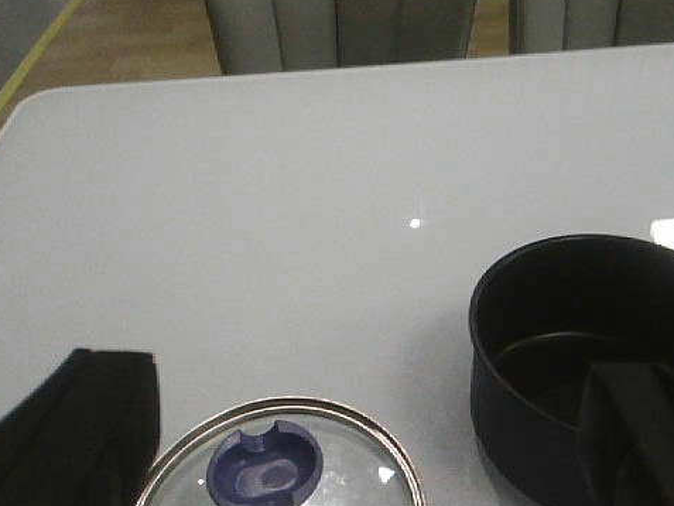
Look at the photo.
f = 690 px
Would you say the spot at (x=575, y=4) is behind the spot at (x=120, y=208), depth-wise, from the camera's view? (yes/no)
yes
Range to the spot at (x=659, y=188)?
about 63.6 centimeters
What depth would a depth sensor at the camera report for the spot at (x=362, y=452)?
about 43.6 centimeters
I want to know how far the spot at (x=637, y=6) is from the camera.
about 121.8 centimeters
dist the spot at (x=659, y=188) to the spot at (x=219, y=44)?
about 75.6 centimeters
Range to the spot at (x=103, y=496)?
about 9.1 centimeters
What distance is the spot at (x=219, y=44) from the camera at?
about 114.2 centimeters
